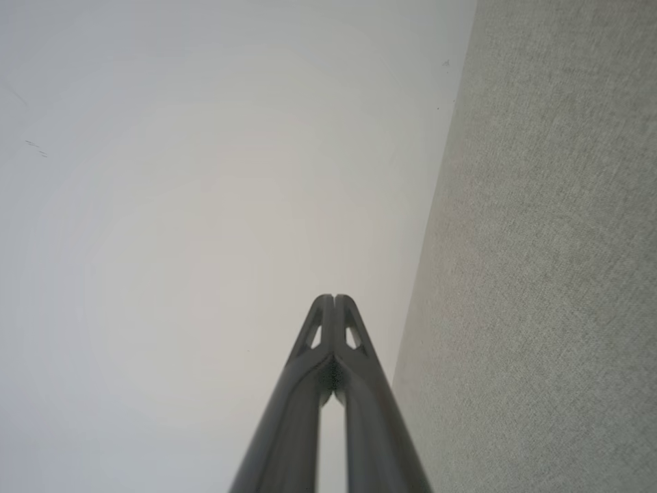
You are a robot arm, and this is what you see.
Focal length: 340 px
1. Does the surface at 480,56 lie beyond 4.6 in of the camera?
yep
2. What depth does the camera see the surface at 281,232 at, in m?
0.571 m
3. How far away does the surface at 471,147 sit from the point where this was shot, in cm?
27.8 cm
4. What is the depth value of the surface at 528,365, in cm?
19.5 cm
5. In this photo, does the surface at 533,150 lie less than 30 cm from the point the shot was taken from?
yep
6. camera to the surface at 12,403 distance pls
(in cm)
65.8 cm
